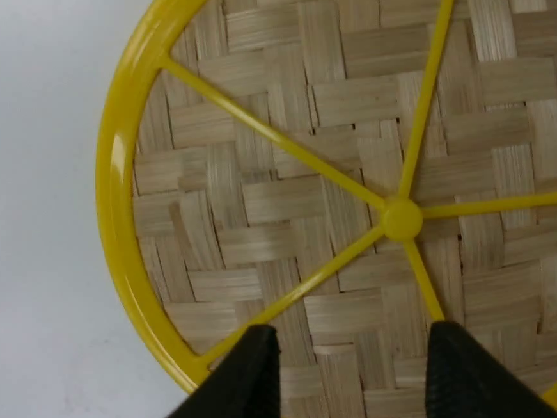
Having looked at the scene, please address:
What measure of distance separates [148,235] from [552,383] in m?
0.160

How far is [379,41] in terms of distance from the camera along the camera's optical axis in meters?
0.197

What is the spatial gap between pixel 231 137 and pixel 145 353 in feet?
0.311

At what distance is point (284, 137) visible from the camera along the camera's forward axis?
0.196m

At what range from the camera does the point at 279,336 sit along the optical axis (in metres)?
0.208

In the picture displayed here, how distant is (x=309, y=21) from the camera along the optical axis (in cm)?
19.8

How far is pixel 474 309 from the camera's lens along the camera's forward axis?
0.661 feet

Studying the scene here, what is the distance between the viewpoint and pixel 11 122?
0.228 meters

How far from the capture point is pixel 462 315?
0.201 metres

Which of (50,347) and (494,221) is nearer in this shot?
(494,221)

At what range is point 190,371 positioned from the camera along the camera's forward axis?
21.9 cm

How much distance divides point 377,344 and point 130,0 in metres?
0.152

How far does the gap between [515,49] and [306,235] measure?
0.318ft

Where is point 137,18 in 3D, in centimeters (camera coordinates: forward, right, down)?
(21.7, -5.1, -6.9)

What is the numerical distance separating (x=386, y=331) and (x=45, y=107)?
0.492 feet

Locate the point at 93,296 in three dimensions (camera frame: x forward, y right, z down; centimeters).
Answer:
(23.3, -7.1, 3.4)

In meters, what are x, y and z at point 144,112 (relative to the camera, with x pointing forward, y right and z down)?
(0.211, -0.047, -0.034)

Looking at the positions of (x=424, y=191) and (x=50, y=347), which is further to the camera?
(x=50, y=347)

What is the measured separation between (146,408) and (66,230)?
0.255 feet

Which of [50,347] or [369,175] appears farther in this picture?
[50,347]

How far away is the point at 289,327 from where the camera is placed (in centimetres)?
20.7
